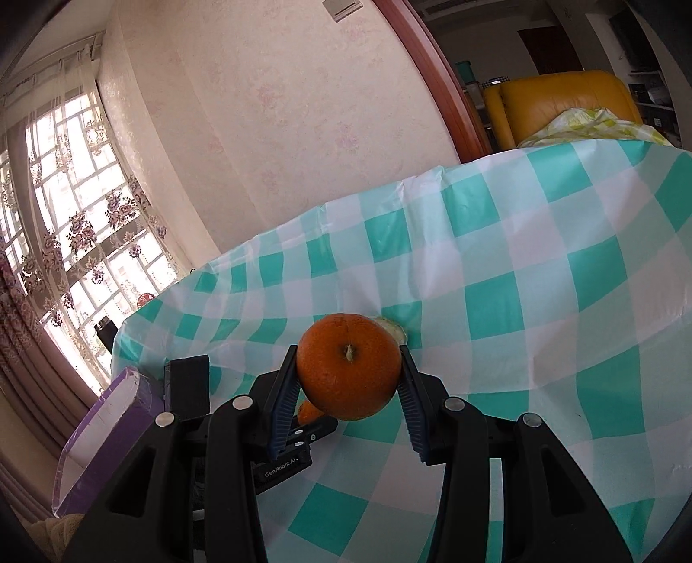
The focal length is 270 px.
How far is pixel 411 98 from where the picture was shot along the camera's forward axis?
1.650 ft

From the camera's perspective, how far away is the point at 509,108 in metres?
0.830

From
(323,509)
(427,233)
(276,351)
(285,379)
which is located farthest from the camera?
(276,351)

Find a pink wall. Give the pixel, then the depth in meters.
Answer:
(259, 129), 0.760 meters

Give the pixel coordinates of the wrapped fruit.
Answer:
(391, 329)

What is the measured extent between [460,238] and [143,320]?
603 mm

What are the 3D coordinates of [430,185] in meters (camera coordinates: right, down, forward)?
(0.096, -0.118, 0.282)

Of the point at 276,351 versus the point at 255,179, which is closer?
the point at 276,351

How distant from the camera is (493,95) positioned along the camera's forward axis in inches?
35.40

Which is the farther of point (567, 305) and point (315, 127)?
point (315, 127)

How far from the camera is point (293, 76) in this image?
1.913 feet

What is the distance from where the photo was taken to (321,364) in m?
0.095

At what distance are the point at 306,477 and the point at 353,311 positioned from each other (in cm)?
22.0

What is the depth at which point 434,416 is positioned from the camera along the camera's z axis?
0.241ft

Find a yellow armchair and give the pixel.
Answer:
(557,104)

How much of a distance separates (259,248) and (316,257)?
144 mm

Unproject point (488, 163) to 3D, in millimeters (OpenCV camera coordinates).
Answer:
(151, -133, 235)

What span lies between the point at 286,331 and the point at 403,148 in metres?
0.517

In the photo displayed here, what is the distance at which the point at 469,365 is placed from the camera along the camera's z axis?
0.761 ft

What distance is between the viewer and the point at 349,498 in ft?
0.565
